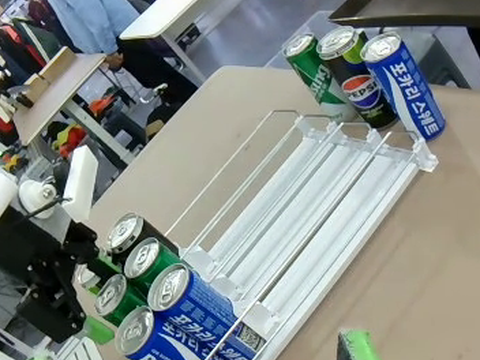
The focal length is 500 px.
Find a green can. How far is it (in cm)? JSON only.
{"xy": [303, 55], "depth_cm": 62.5}
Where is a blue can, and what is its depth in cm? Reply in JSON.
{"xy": [387, 57], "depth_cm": 49.8}
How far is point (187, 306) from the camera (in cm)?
45.0
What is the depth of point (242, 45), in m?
3.503
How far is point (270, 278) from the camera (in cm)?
58.3
